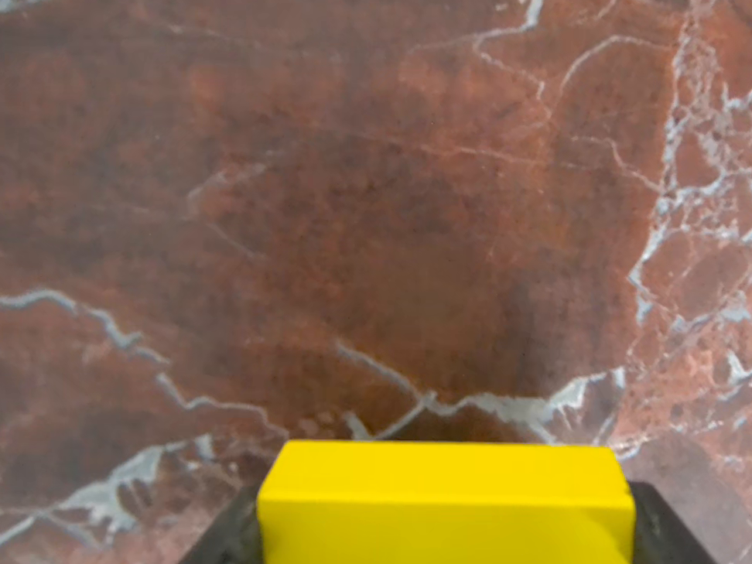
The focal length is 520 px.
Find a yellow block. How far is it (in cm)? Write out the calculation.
Position in the image: (437, 550)
Edge pixels: (264, 546), (630, 558)
Size in pixels = sqrt((630 - 264)**2 + (558 - 546)**2) = 366 px
Real size ~ 5.5 cm
Depth = focal length * real size / size in pixels = 520 * 5.5 / 366 = 7.8 cm
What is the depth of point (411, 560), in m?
0.078
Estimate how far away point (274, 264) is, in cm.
10.5
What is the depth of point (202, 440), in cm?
10.4
